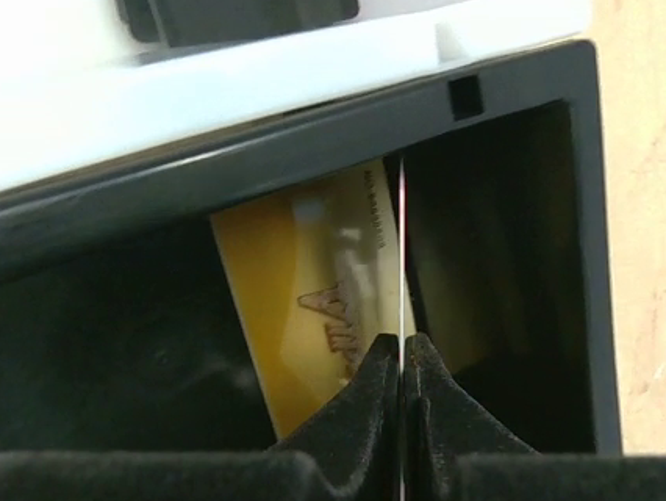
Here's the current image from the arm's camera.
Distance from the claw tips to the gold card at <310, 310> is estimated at five centimetres.
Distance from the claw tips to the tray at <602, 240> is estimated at five centimetres.
